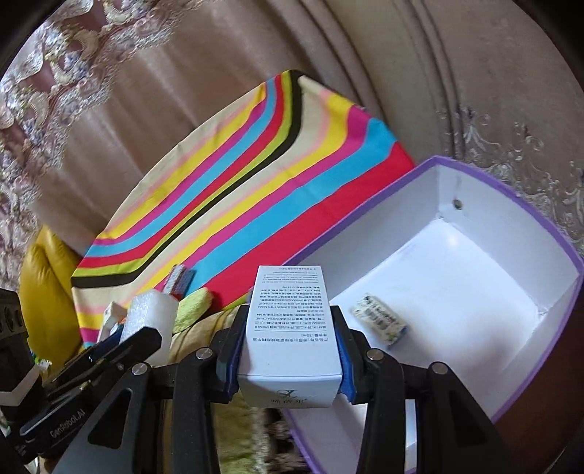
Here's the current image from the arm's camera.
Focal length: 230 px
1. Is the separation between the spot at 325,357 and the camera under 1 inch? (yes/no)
no
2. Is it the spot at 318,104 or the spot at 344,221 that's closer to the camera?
the spot at 344,221
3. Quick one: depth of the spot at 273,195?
~14.5 inches
